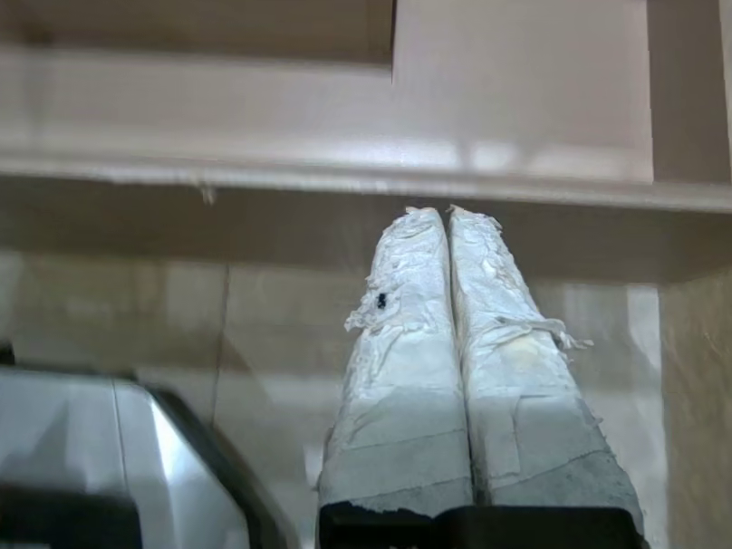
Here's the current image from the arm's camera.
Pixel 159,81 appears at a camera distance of fifty-four centimetres.
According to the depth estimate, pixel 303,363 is seventy-four centimetres from the camera.
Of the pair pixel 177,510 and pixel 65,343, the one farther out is pixel 65,343.
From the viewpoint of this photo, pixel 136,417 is forty-nine centimetres away.
